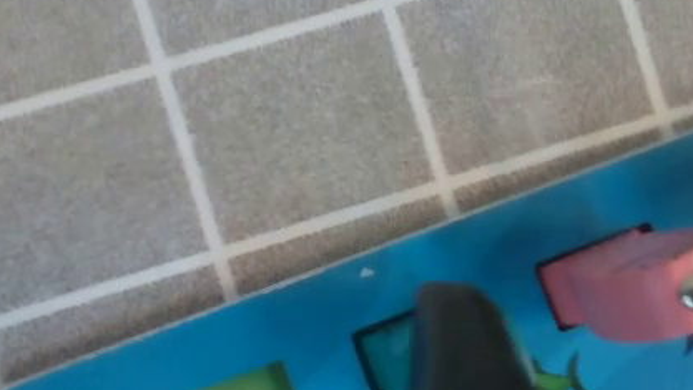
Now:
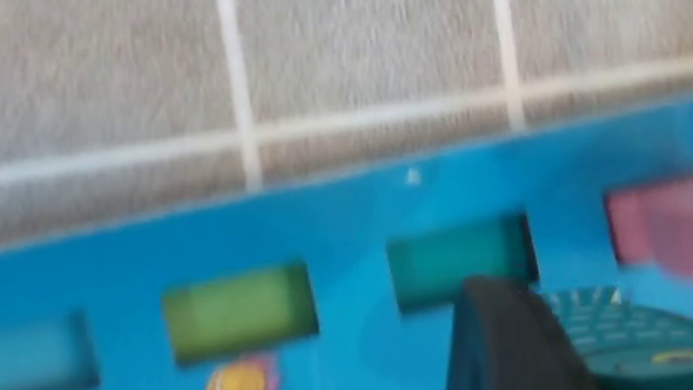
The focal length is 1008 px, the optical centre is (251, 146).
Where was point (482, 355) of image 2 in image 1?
on the gripper
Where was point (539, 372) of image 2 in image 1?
on the gripper
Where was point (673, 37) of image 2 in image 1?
[572, 113]
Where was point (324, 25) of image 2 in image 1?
[270, 147]
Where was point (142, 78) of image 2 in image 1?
[120, 215]
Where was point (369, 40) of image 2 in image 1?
[310, 154]
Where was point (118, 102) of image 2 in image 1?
[102, 237]
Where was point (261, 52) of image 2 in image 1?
[219, 177]
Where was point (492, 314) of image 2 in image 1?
on the gripper
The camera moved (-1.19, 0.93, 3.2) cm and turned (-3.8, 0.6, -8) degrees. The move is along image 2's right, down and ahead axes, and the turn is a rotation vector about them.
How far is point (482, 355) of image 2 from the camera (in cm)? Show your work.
Match in image 1: it moves with the camera, so can't triangulate
Estimated depth ≈ 9.9 cm
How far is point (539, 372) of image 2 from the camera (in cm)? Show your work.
Match in image 1: it moves with the camera, so can't triangulate
Estimated depth ≈ 8.9 cm
